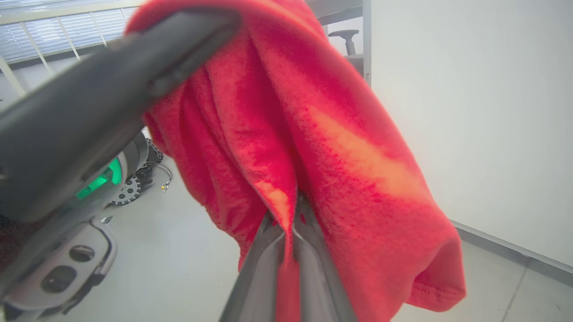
Question: Is pixel (531, 151) or pixel (206, 302) the nearer one?
A. pixel (531, 151)
B. pixel (206, 302)
Answer: A. pixel (531, 151)

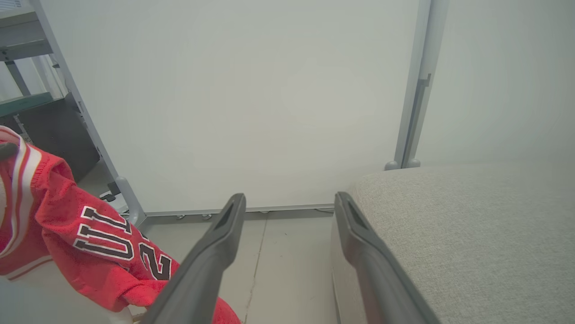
Question: Is the red clothing at (67, 225) or the grey post at (415, 98) the nearer one?
A. the red clothing
B. the grey post
Answer: A. the red clothing

